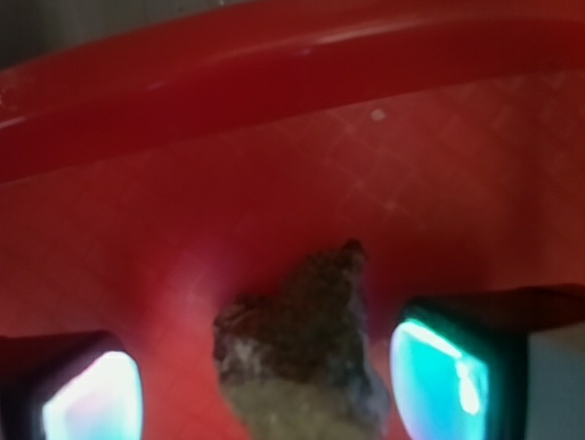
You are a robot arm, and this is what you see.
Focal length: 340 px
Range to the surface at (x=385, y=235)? About 92 mm
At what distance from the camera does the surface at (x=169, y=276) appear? About 91 mm
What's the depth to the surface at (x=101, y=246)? About 90 mm
